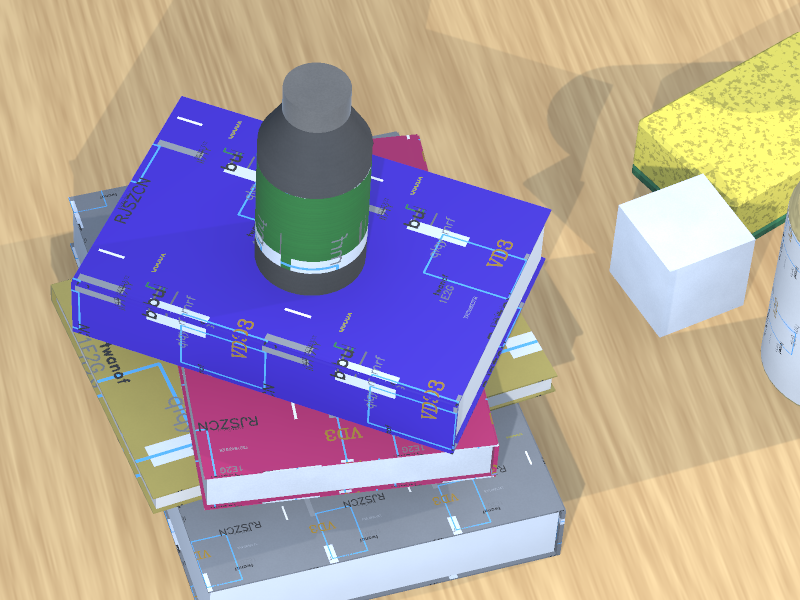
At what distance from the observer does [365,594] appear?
5.210 feet

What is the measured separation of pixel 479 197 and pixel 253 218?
4.16 inches

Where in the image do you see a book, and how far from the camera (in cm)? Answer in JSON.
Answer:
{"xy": [319, 349], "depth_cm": 154.9}

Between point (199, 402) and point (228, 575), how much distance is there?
0.080 meters

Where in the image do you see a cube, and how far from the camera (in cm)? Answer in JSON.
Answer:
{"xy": [681, 255], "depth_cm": 167.2}

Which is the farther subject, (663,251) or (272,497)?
(663,251)

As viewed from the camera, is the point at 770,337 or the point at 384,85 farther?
the point at 384,85

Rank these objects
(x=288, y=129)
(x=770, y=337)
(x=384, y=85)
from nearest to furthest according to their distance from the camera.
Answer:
(x=288, y=129)
(x=770, y=337)
(x=384, y=85)

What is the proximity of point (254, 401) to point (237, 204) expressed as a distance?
96mm

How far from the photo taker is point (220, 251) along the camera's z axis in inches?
62.38

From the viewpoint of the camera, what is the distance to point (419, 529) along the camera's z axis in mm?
1573

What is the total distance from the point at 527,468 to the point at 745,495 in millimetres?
112

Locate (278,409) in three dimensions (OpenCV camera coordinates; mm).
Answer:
(-55, 49, 1570)

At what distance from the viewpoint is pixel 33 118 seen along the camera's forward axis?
69.99 inches

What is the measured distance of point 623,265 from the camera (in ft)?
5.612

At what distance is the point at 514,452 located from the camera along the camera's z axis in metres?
1.605

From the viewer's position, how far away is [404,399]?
1.542m

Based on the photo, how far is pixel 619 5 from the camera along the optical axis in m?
1.853

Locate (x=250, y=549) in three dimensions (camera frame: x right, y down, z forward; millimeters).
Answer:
(-67, 112, 1561)
